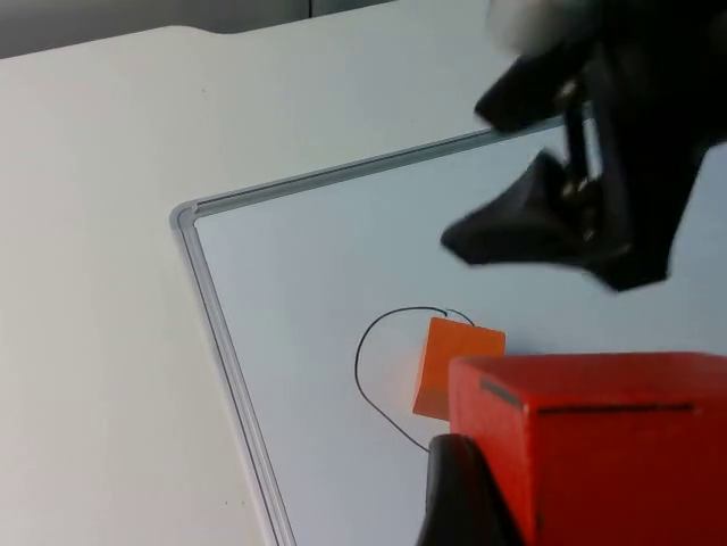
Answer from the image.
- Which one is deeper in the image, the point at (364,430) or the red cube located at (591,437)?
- That's the point at (364,430).
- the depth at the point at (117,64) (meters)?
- Approximately 0.639 meters.
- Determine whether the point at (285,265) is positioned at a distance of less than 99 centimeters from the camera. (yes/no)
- Yes
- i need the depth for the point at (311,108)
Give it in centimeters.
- Somewhere near 62.5 centimeters.
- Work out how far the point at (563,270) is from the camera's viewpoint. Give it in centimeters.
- It's 53.9 centimeters away.
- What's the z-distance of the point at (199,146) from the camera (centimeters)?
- 59.1 centimeters.
